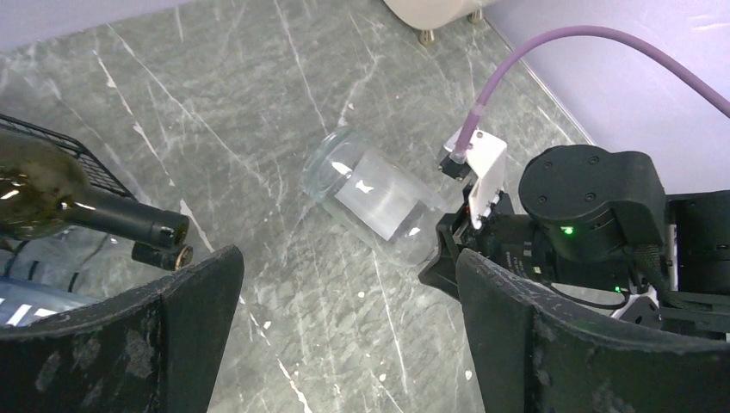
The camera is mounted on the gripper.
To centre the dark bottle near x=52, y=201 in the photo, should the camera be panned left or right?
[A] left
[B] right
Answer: A
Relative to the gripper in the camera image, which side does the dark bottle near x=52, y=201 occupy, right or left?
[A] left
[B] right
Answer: A
